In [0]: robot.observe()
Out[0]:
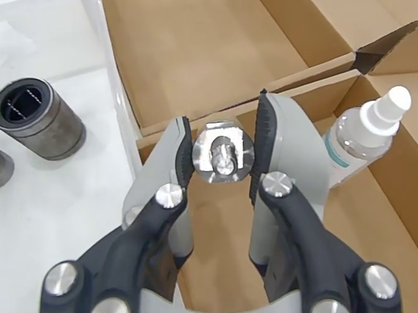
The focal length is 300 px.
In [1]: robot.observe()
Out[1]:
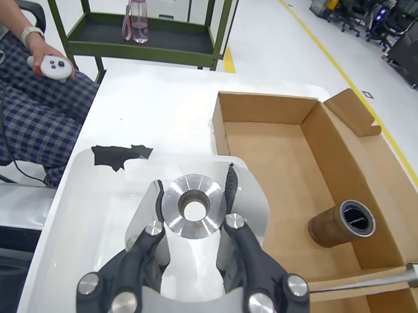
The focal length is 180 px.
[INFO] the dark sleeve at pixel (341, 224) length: 3.4 in
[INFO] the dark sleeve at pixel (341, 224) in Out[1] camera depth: 8.7 in
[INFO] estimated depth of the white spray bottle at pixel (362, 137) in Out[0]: 7.7 in
